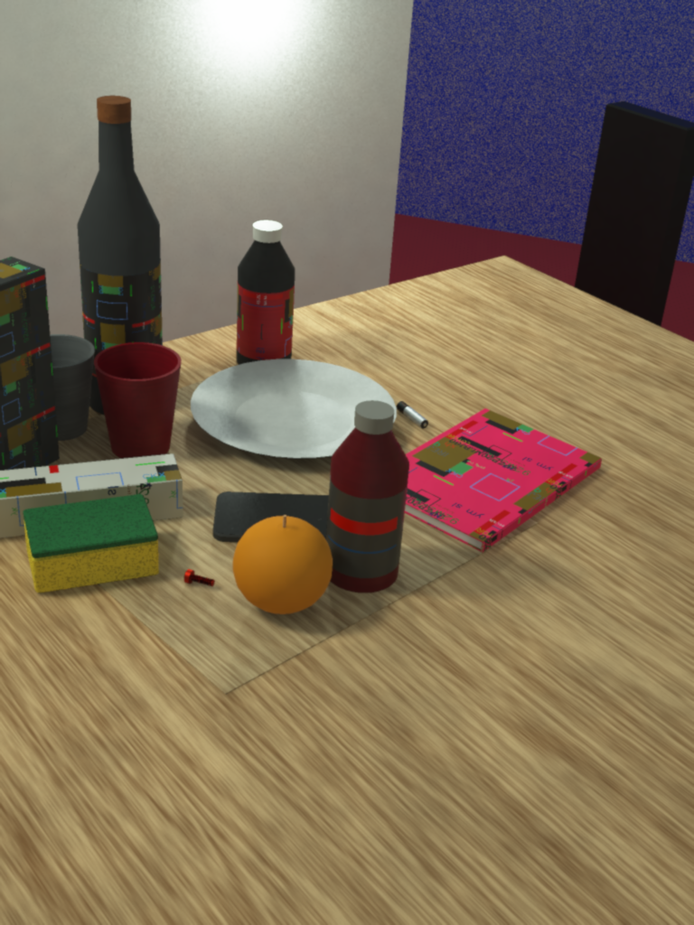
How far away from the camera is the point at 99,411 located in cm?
116.2

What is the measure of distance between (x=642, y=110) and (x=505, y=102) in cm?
167.5

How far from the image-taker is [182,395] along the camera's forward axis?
120.6 centimetres

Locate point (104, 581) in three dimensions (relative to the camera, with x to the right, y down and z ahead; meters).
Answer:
(-0.192, 0.094, 0.927)

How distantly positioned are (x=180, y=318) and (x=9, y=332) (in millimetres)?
654

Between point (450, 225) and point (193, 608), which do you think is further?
point (450, 225)

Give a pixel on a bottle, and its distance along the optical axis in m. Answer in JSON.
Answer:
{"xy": [118, 246], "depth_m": 1.066}

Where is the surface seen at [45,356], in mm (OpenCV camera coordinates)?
(-264, -93, 1023)

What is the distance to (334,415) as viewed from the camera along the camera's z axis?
1.182m

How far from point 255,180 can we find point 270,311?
440 millimetres

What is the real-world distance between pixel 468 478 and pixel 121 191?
1.344 feet

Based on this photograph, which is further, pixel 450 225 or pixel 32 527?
pixel 450 225

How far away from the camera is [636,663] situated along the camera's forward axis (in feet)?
2.914

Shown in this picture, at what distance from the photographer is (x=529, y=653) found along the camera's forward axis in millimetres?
890

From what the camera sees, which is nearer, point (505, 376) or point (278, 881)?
point (278, 881)

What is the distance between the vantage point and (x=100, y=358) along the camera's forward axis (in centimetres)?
107.2

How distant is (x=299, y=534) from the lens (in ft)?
2.898

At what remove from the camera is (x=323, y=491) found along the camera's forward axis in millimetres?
1065
